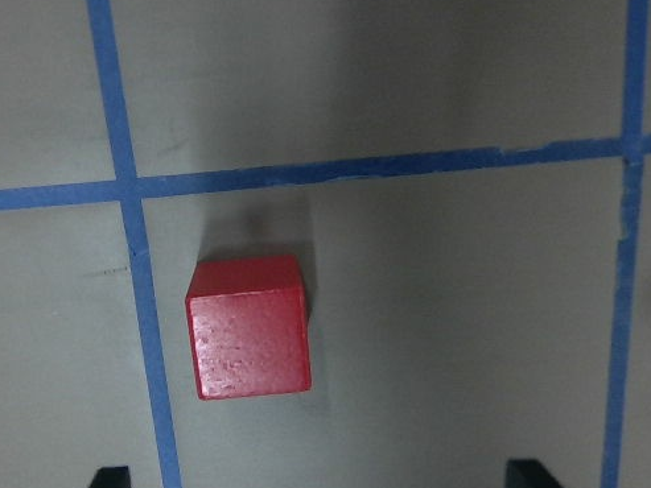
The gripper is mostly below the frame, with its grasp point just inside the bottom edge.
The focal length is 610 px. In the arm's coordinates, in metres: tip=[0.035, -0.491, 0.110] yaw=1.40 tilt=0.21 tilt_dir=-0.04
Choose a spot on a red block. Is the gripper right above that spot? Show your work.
Red block: pixel (246, 304)
Where the gripper would land: (294, 352)
Error right in the image ≈ -0.018 m
Error up in the image ≈ 0.020 m
Image right, in the arm's axes = (cos(yaw), sin(yaw)) = (cos(1.40), sin(1.40)) = (0.170, 0.985)
Image up, in the arm's axes = (-sin(yaw), cos(yaw)) = (-0.985, 0.170)
Move = error right × image right + error up × image up = -0.018 × (0.170, 0.985) + 0.020 × (-0.985, 0.170) = (-0.023, -0.014) m
Target = tip + move = (0.035, -0.491) + (-0.023, -0.014) = (0.012, -0.505) m
Distance to move = √((-0.023)² + (-0.014)²) = 0.027 m
Lined up (within 0.02 m)? 0.027 ≥ 0.02, so no
